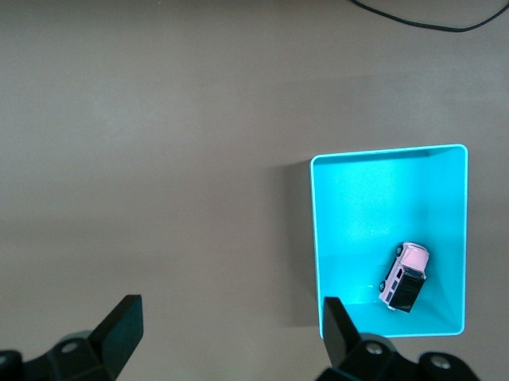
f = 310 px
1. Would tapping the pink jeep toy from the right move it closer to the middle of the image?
yes
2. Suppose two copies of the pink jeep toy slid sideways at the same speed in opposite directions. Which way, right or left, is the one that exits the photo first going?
right
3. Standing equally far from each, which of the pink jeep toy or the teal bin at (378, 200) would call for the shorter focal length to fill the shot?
the teal bin
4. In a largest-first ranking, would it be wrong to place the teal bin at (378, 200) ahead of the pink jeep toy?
no
